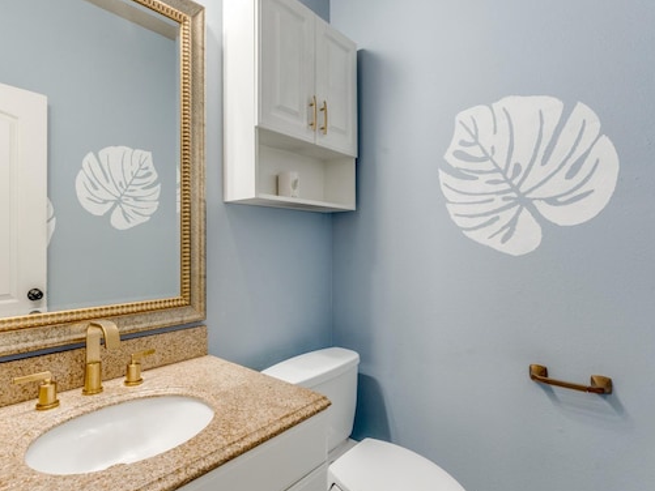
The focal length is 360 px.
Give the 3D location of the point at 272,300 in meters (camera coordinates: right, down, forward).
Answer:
(-0.23, 0.23, 1.48)

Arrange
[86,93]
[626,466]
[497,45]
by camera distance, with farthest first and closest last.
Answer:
[497,45] → [626,466] → [86,93]

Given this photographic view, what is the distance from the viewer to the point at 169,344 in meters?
1.11

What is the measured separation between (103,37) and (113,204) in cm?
47

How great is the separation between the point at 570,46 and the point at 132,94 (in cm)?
140

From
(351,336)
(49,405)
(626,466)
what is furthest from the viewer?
(351,336)

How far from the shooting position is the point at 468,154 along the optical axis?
1409 millimetres

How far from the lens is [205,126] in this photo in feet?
4.05

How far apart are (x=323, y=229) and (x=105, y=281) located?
990mm

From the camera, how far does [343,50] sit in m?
1.56

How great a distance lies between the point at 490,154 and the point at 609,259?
51 centimetres

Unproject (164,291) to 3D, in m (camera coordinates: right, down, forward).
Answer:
(-0.53, 0.15, 1.12)

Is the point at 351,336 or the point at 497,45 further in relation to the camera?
the point at 351,336

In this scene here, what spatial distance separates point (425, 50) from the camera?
1518 millimetres

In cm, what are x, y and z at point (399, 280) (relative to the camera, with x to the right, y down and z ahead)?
(31, 15, 157)

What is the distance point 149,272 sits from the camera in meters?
1.09

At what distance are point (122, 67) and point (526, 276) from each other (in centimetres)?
147

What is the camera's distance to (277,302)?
150cm

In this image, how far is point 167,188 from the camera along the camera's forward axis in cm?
114

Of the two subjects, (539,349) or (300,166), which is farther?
(300,166)

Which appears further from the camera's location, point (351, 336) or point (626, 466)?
point (351, 336)

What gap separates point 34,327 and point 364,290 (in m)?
1.22

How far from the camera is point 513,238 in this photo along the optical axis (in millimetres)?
1322
